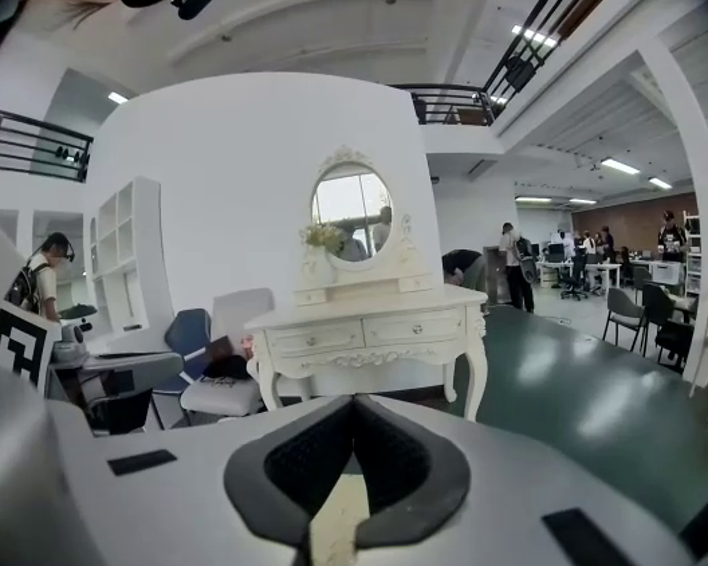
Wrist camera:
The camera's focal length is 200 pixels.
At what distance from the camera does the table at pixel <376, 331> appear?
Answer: Close to 0.735 m.
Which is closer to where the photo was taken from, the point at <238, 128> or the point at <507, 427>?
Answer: That would be the point at <507, 427>.
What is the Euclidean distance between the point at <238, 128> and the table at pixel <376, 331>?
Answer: Around 1.557 m, point to point.
